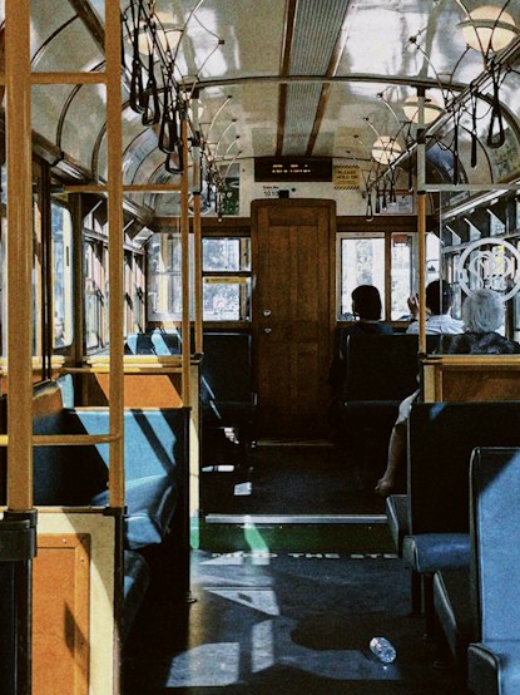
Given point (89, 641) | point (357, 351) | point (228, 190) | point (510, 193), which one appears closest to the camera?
point (89, 641)

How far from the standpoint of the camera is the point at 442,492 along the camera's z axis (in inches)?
204

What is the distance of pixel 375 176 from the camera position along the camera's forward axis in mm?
12732

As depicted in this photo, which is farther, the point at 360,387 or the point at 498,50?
the point at 360,387

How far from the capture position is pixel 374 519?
7203 mm

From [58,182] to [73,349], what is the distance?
117 cm

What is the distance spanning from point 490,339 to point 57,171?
379 cm

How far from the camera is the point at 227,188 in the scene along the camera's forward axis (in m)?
13.2

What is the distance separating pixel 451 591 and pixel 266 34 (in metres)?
3.98

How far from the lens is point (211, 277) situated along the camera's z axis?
1336cm

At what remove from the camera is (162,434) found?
601cm

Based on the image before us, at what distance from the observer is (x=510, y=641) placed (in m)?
3.59

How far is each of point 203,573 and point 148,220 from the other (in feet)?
21.0

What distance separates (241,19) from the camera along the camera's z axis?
21.9 feet

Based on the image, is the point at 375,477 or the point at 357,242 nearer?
the point at 375,477

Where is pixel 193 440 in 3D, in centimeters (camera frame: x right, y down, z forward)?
(-39, 55, 705)

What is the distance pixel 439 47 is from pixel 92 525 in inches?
198

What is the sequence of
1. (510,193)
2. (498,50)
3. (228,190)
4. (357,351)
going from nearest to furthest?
(498,50) < (510,193) < (357,351) < (228,190)

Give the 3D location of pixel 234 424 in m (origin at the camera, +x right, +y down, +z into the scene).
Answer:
(-0.21, 0.66, 10.25)

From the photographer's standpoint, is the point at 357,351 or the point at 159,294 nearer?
the point at 357,351

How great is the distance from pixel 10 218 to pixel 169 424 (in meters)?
3.97

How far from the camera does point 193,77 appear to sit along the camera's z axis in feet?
27.2

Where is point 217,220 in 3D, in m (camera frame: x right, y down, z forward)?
(-0.47, -1.44, 13.22)
